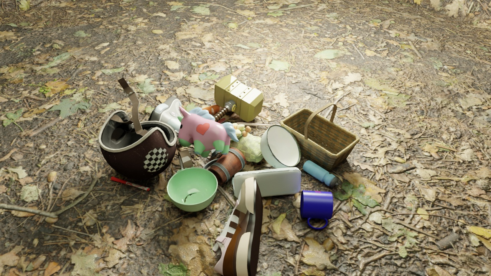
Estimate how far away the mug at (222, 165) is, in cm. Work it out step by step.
Opposite edges: (214, 174), (243, 154)
Real span parallel to the image plane ~ 11.8 cm
Span in pixels = sqrt((243 - 214)**2 + (174 - 154)**2) = 35 px
Focal length ~ 350 px
Depth = focal length * real span / span in pixels = 350 * 11.8 / 35 = 118.0 cm
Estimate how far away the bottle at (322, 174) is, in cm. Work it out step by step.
Opposite edges: (304, 163), (336, 184)
Real span parallel to the image plane ~ 12.5 cm
Span in pixels = sqrt((336 - 304)**2 + (184 - 163)**2) = 38 px
Depth = focal length * real span / span in pixels = 350 * 12.5 / 38 = 115.1 cm
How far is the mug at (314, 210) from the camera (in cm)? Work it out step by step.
Opposite edges: (316, 191), (316, 230)
Real span parallel to the image plane ~ 11.4 cm
Span in pixels = 230 - 191 = 39 px
Depth = focal length * real span / span in pixels = 350 * 11.4 / 39 = 102.3 cm
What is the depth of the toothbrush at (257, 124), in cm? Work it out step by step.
Opposite edges: (238, 121), (278, 124)
Real span parallel to the image plane ~ 15.8 cm
Span in pixels = sqrt((278 - 238)**2 + (124 - 121)**2) = 40 px
Depth = focal length * real span / span in pixels = 350 * 15.8 / 40 = 138.2 cm
